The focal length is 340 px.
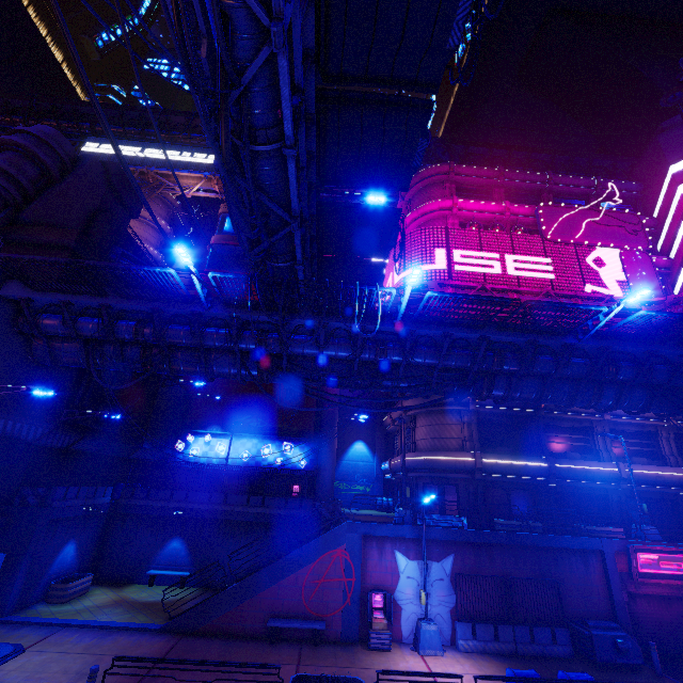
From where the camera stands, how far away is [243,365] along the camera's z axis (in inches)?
575

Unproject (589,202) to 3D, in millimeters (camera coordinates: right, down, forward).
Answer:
(25293, -14197, 34812)

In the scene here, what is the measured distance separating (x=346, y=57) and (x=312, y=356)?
35.4 feet

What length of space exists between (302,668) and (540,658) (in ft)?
33.7

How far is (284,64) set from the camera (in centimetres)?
698

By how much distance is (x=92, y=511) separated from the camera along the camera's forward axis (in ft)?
62.4

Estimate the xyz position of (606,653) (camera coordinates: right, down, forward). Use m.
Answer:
(10.99, 12.93, 14.15)

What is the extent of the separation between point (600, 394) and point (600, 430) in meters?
13.2

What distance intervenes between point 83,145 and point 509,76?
62152 mm

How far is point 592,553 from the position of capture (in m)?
17.1

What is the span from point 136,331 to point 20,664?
1182 centimetres

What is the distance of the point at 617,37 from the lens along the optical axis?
1750 inches

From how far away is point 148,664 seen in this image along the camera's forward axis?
12078 mm

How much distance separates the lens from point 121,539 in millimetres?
21266

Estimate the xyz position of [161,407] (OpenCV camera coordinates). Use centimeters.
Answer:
(-1410, 515, 2678)

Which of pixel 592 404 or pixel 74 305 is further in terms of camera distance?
pixel 592 404

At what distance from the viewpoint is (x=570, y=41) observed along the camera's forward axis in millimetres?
46406

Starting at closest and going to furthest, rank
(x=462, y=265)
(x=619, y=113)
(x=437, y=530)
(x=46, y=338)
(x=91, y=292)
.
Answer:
1. (x=91, y=292)
2. (x=46, y=338)
3. (x=437, y=530)
4. (x=462, y=265)
5. (x=619, y=113)

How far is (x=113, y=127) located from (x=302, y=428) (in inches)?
1733

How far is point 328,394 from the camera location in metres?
14.1

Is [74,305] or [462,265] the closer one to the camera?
[74,305]

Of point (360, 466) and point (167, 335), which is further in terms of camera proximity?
point (360, 466)

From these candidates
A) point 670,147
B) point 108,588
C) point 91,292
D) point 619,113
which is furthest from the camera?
point 619,113
